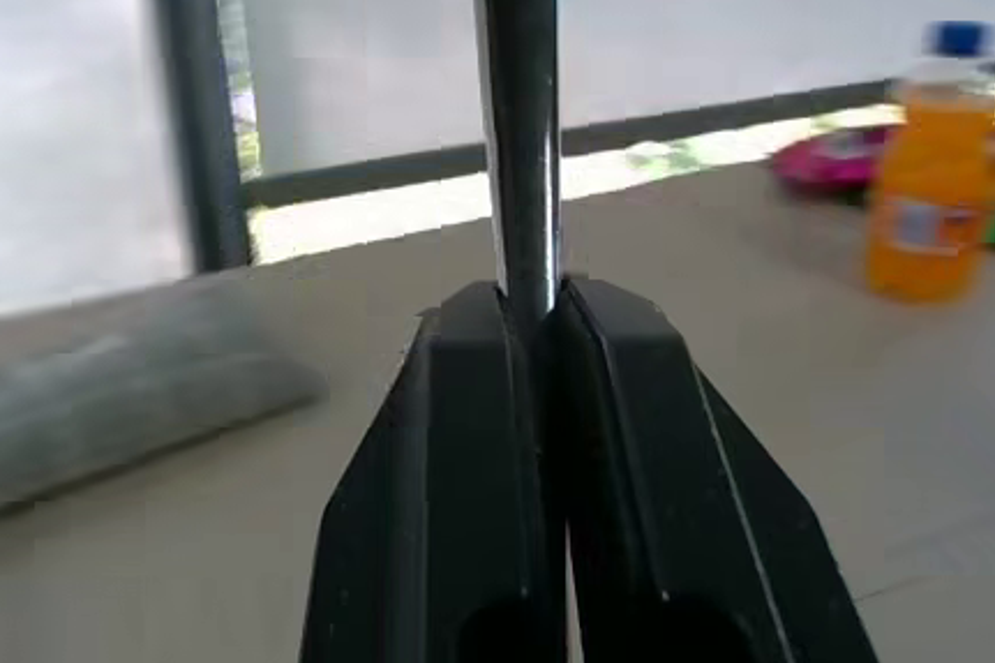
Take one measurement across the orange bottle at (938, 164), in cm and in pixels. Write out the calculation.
Actual size: about 16.0 cm
Endpoints: (919, 300), (959, 23)
Apparent size = sqrt((959 - 919)^2 + (300 - 23)^2) = 280 px
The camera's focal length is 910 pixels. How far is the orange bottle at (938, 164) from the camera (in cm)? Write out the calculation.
Distance from the camera = focal length * actual size / apparent size = 910 * 16.0 / 280 = 52.0 cm
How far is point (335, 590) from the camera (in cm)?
6.2
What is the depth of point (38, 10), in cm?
66.0
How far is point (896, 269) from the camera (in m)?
0.534
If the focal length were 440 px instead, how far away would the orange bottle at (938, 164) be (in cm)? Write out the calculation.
Distance from the camera = focal length * actual size / apparent size = 440 * 16.0 / 280 = 25.1 cm
